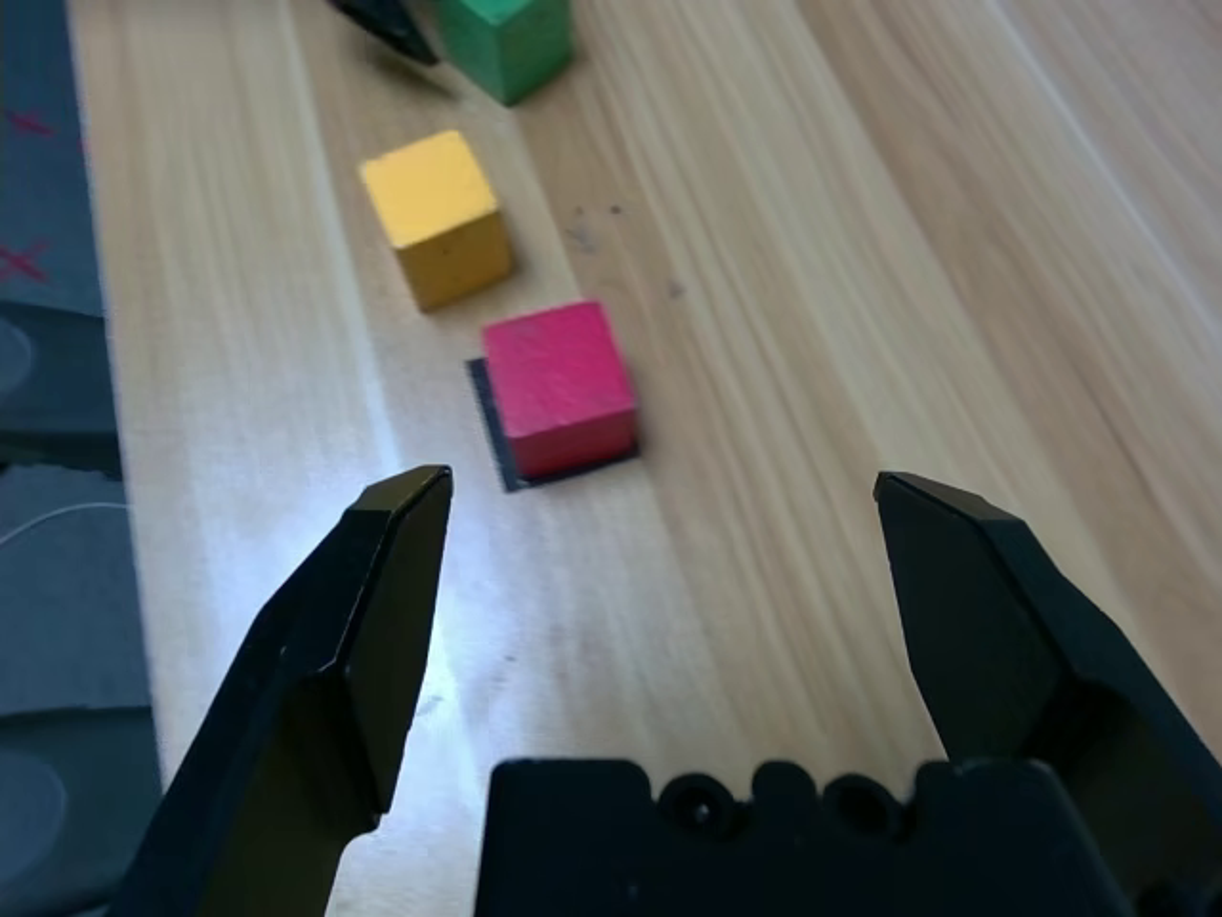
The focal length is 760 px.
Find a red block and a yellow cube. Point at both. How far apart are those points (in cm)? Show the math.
Red block: at (562, 392), depth ≈ 23.1 cm
Yellow cube: at (434, 201), depth ≈ 25.4 cm
Difference in the image plane ≈ 7.9 cm
Depth difference = 25.4 - 23.1 = 2.3 cm
Distance = √(difference in the image plane² + depth difference²) = √(7.9² + 2.3²) = 8.2 cm
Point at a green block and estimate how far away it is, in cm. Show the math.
Pixel: (510, 46)
Edges: (447, 52), (569, 52)
Size in pixels = 569 - 447 = 122 px
True size ≈ 5.1 cm
Distance from the camera = focal length × true size / size in pixels = 760 × 5.1 / 122 = 31.8 cm
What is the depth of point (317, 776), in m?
0.081
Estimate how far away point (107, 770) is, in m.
0.328
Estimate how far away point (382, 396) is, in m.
0.271
